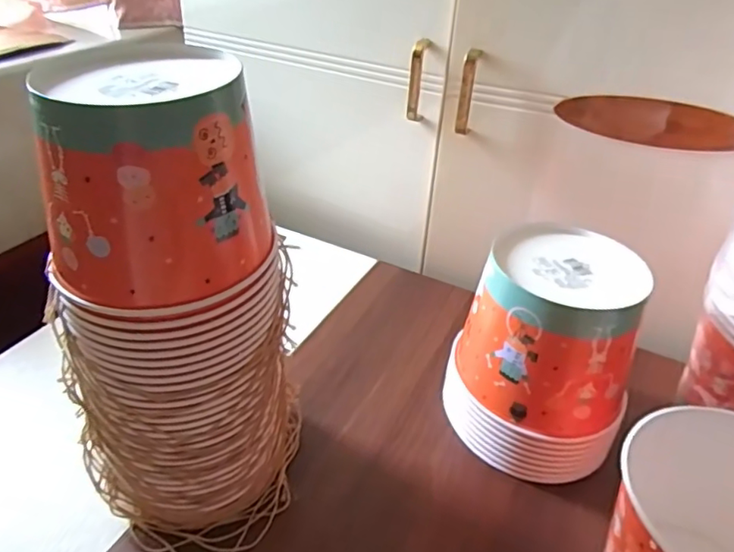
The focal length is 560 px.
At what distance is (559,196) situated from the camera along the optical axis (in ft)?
3.05

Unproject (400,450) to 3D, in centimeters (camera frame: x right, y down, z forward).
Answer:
(3.1, 17.0, 57.3)

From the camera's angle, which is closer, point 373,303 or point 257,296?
point 257,296

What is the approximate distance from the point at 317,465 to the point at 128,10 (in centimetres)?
100.1

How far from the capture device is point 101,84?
35.2 centimetres

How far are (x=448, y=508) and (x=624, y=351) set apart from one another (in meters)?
0.20

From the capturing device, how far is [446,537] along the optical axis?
19.26 inches

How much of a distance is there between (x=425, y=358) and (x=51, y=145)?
0.47m

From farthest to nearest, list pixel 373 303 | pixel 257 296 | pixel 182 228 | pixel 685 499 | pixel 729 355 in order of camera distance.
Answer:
pixel 373 303 > pixel 729 355 > pixel 685 499 > pixel 257 296 > pixel 182 228

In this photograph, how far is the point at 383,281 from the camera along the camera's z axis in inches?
31.43

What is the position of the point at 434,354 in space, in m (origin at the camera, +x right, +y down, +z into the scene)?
(0.078, 0.092, 0.682)

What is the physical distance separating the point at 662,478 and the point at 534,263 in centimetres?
19.2

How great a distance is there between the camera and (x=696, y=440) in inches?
18.06

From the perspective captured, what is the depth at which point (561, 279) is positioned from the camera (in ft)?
1.67

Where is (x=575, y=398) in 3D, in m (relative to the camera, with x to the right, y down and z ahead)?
(0.176, 0.102, 0.504)

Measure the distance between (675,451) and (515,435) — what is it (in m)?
0.12

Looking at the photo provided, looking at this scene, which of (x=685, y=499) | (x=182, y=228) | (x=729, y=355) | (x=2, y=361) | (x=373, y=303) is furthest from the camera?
(x=373, y=303)

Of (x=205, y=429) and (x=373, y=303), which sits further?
(x=373, y=303)

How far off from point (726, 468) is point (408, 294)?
40.0 centimetres

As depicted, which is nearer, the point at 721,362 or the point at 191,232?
the point at 191,232

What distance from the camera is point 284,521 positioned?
501mm

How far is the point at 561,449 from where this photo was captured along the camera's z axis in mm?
544

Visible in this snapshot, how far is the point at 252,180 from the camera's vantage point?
1.249 feet
